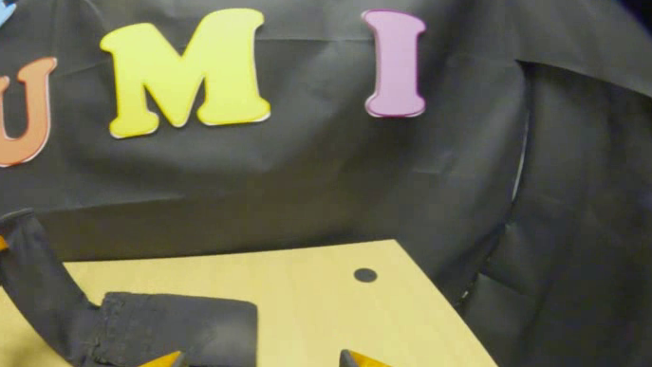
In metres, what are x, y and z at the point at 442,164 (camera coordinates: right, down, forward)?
(0.314, -0.067, 0.775)

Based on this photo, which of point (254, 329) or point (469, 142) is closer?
point (254, 329)

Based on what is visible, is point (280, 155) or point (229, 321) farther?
point (280, 155)

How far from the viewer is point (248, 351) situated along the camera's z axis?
393 millimetres

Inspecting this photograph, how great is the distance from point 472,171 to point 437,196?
134 mm

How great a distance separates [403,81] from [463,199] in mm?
400

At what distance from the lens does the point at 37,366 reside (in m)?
0.250

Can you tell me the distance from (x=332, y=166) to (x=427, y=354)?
0.482m

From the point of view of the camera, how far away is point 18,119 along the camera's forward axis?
0.437 metres

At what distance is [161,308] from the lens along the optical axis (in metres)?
0.433

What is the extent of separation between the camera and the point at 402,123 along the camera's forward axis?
2.308 ft

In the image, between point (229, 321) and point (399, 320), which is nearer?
point (229, 321)

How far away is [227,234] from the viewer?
0.696m

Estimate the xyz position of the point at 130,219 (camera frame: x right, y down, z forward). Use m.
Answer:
(-0.460, 0.083, 0.610)

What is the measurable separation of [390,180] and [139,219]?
0.625 m

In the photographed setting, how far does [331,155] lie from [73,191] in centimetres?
62.3

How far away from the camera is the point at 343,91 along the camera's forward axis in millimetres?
639

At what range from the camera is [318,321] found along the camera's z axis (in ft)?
1.634

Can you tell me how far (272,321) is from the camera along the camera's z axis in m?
0.491

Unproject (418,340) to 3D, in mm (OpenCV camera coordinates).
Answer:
(173, 291, 441)

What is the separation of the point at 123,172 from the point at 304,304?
51.2 centimetres
